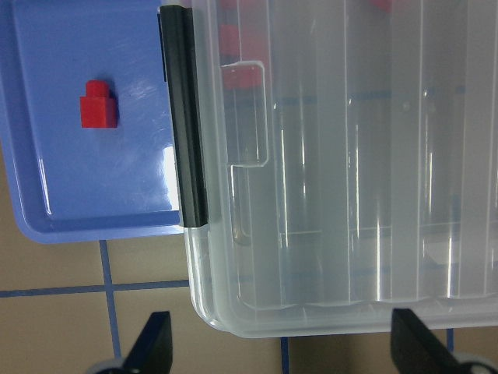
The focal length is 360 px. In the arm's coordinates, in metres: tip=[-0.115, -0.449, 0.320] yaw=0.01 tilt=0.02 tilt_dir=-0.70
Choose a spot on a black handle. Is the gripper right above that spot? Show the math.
Black handle: pixel (175, 19)
Going straight down, the gripper lands at: (258, 201)
Gap right in the image ≈ -0.065 m
Gap up in the image ≈ 0.171 m
Image right, in the arm's axes = (cos(yaw), sin(yaw)) = (cos(0.01), sin(0.01)) = (1.000, 0.010)
Image up, in the arm's axes = (-sin(yaw), cos(yaw)) = (-0.010, 1.000)
Move = gap right * image right + gap up * image up = -0.065 * (1.000, 0.010) + 0.171 * (-0.010, 1.000) = (-0.067, 0.170) m
New position = tip + move = (-0.115, -0.449) + (-0.067, 0.170) = (-0.182, -0.279) m
Distance to move = sqrt((-0.067)^2 + 0.170^2) = 0.183 m
Lined up (within 0.02 m)? 0.183 >= 0.02, so no
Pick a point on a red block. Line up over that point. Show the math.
Red block: pixel (97, 105)
Going straight down, the gripper lands at: (258, 201)
Gap right in the image ≈ -0.189 m
Gap up in the image ≈ 0.124 m
Image right, in the arm's axes = (cos(yaw), sin(yaw)) = (cos(0.01), sin(0.01)) = (1.000, 0.010)
Image up, in the arm's axes = (-sin(yaw), cos(yaw)) = (-0.010, 1.000)
Move = gap right * image right + gap up * image up = -0.189 * (1.000, 0.010) + 0.124 * (-0.010, 1.000) = (-0.190, 0.122) m
New position = tip + move = (-0.115, -0.449) + (-0.190, 0.122) = (-0.305, -0.327) m
Distance to move = sqrt((-0.190)^2 + 0.122^2) = 0.226 m
Lined up before moving (within 0.02 m)? 0.226 >= 0.02, so no
